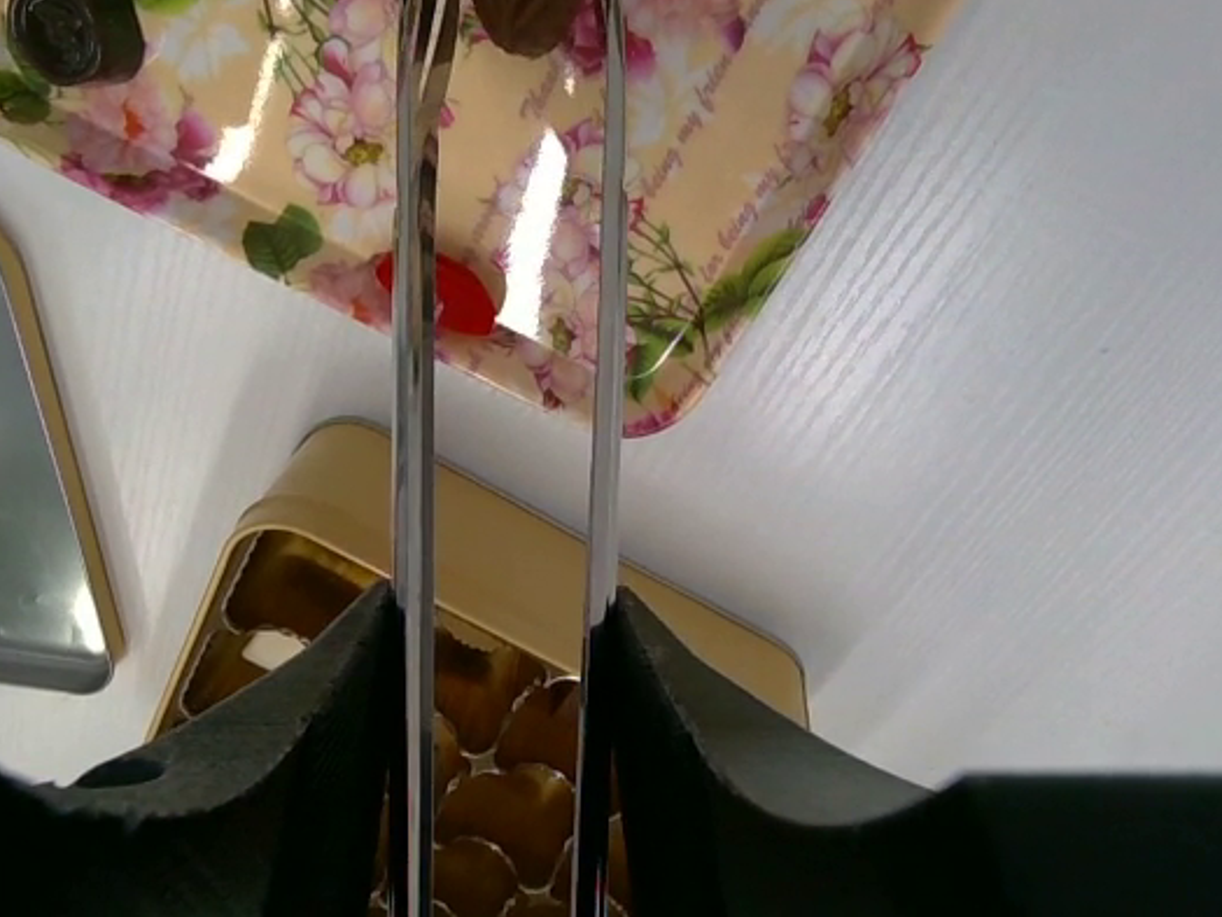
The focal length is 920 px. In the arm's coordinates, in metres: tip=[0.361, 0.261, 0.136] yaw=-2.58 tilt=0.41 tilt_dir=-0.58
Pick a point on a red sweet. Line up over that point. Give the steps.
Red sweet: at (465, 304)
Spot straight below the gripper: (583, 354)
Offset right in the image ≈ -0.030 m
Offset up in the image ≈ 0.016 m
Image right, in the arm's axes = (cos(yaw), sin(yaw)) = (cos(-2.58), sin(-2.58)) = (-0.846, -0.533)
Image up, in the arm's axes = (-sin(yaw), cos(yaw)) = (0.533, -0.846)
Move = offset right × image right + offset up × image up = -0.030 × (-0.846, -0.533) + 0.016 × (0.533, -0.846) = (0.034, 0.002) m
Target = tip + move = (0.361, 0.261) + (0.034, 0.002) = (0.395, 0.263) m
Distance to move = √(0.034² + 0.002²) = 0.034 m
Lined up to begin with (within 0.02 m)? 0.034 ≥ 0.02, so no
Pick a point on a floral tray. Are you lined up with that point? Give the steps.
Floral tray: at (777, 40)
Spot straight below the gripper: (583, 354)
Offset right in the image ≈ 0.041 m
Offset up in the image ≈ 0.078 m
Image right, in the arm's axes = (cos(yaw), sin(yaw)) = (cos(-2.58), sin(-2.58)) = (-0.846, -0.533)
Image up, in the arm's axes = (-sin(yaw), cos(yaw)) = (0.533, -0.846)
Move = offset right × image right + offset up × image up = 0.041 × (-0.846, -0.533) + 0.078 × (0.533, -0.846) = (0.007, -0.088) m
Target = tip + move = (0.361, 0.261) + (0.007, -0.088) = (0.368, 0.173) m
Distance to move = √(0.007² + (-0.088)²) = 0.088 m
Lined up (within 0.02 m)? 0.088 ≥ 0.02, so no
